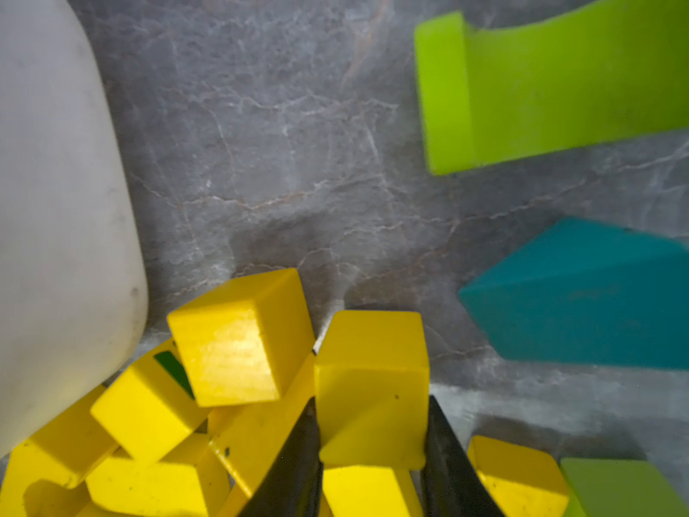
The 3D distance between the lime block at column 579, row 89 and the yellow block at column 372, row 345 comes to 0.078 m.
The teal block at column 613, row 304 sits 0.058 m from the camera.
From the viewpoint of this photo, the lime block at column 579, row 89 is 0.063 m away.
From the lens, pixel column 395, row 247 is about 0.097 m away.
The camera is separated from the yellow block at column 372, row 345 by 0.082 m.
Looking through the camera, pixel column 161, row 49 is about 0.099 m away.
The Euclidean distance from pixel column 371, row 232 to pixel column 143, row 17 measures 0.099 m.
